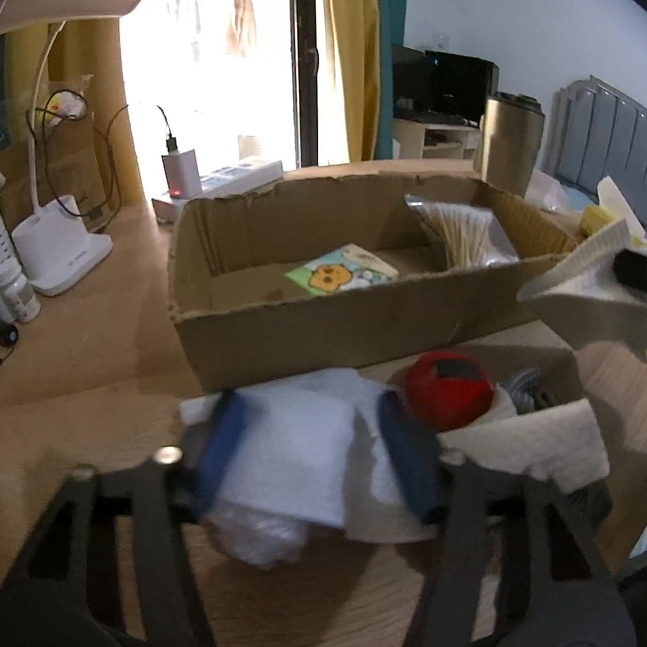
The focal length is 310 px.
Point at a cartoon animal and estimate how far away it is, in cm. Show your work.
Location: (327, 277)
Endpoints: (309, 279), (352, 277)
Span in pixels = sqrt((352 - 309)**2 + (279 - 277)**2) = 43 px
Real span ~ 2.7 cm
Depth = focal length * real span / span in pixels = 310 * 2.7 / 43 = 19.5 cm
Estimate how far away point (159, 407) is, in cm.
15.7
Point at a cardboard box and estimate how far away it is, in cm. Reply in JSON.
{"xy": [247, 326], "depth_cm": 11.9}
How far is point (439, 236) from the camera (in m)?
0.218
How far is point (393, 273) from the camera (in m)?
0.196
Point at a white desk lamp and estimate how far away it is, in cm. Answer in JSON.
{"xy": [56, 248], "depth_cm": 24.6}
